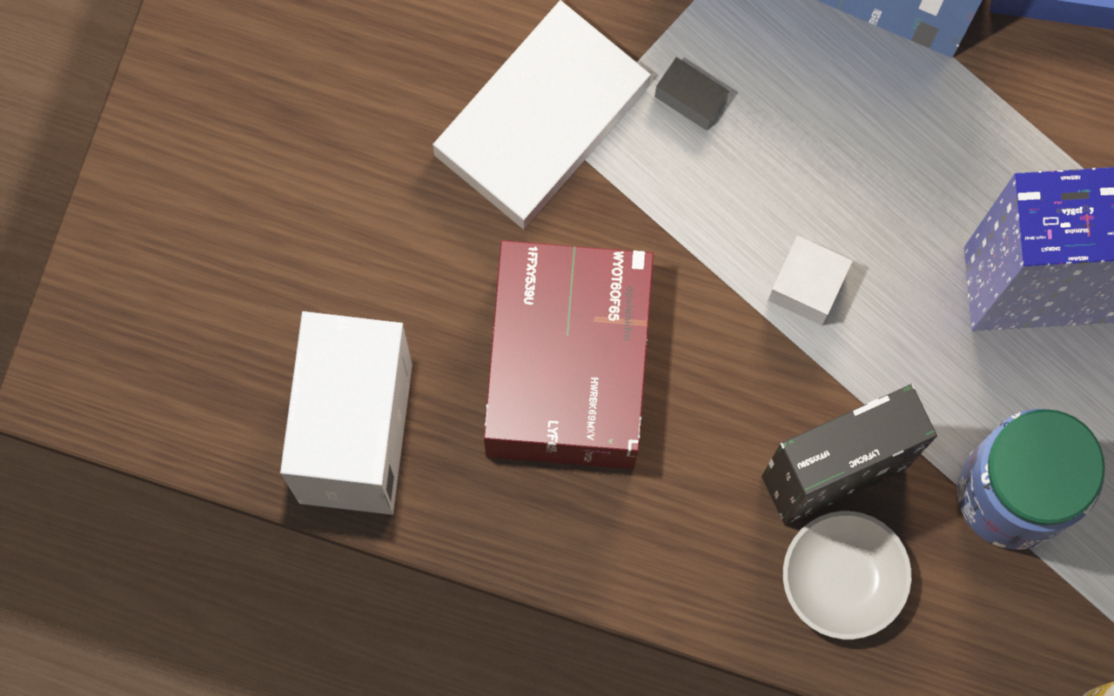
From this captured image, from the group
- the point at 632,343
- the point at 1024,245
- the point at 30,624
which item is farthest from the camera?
the point at 30,624

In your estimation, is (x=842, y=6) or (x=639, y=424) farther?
(x=842, y=6)

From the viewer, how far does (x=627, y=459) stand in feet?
6.403

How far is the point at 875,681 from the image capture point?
1970 mm

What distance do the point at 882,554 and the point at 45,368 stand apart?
1.910 feet

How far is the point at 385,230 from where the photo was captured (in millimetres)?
2022

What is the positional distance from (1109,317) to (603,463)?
0.358 metres

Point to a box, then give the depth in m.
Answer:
(848, 454), 1.837 m

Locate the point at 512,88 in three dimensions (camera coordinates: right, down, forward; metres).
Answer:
(-0.031, -0.178, 2.006)

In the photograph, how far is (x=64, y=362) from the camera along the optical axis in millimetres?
2004

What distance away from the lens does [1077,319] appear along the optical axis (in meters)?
1.994

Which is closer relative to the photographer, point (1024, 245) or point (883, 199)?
point (1024, 245)

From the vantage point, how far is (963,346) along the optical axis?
79.14 inches

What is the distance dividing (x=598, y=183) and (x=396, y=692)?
83.9 cm

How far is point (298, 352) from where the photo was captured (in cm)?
184.9

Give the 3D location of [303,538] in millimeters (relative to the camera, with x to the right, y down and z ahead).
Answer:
(-238, 179, 2749)

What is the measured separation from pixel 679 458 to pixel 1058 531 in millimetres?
266

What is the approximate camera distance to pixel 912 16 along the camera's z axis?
1999 mm
